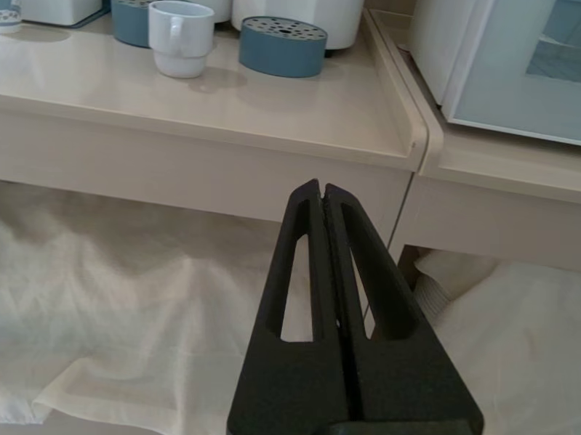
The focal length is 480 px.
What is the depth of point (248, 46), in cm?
62.6
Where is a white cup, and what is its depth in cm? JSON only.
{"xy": [182, 21], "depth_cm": 51.2}
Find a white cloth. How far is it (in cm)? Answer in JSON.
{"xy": [81, 295], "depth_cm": 73.1}
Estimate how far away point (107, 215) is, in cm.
77.3
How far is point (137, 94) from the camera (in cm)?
50.3
